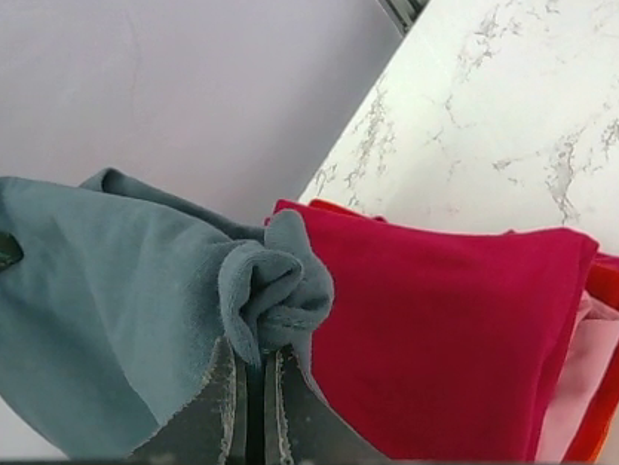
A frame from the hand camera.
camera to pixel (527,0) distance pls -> 51.8 centimetres
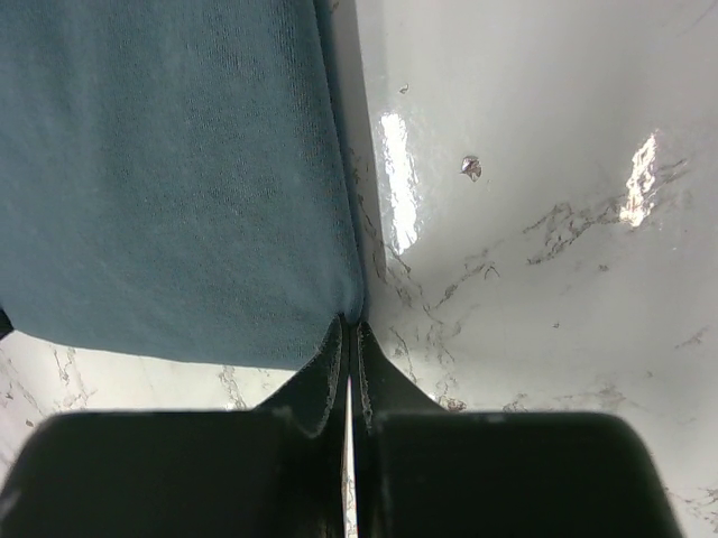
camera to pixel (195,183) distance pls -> 14.4 centimetres
